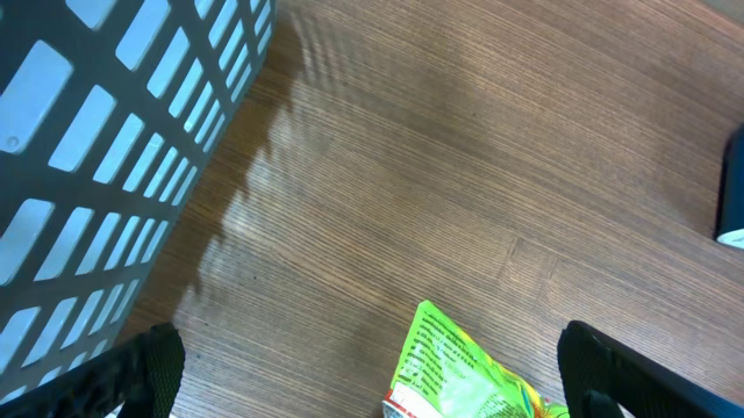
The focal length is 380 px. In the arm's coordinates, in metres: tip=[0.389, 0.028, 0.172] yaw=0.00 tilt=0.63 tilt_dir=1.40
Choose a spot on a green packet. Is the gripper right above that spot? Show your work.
Green packet: pixel (450, 383)
Going straight down, the gripper lands at: (341, 296)
Offset right in the picture ≈ 0.072 m
Offset up in the picture ≈ -0.056 m
Picture right, in the arm's axes = (cos(yaw), sin(yaw)) = (cos(0.00), sin(0.00)) = (1.000, 0.000)
Picture up, in the arm's axes = (-sin(yaw), cos(yaw)) = (0.000, 1.000)
Move = offset right × picture right + offset up × picture up = 0.072 × (1.000, 0.000) + (-0.056) × (0.000, 1.000) = (0.072, -0.056) m
New position = tip + move = (0.389, 0.028) + (0.072, -0.056) = (0.461, -0.028) m
Distance to move = √(0.072² + (-0.056)²) = 0.091 m
Lined up (within 0.02 m)? 0.091 ≥ 0.02, so no
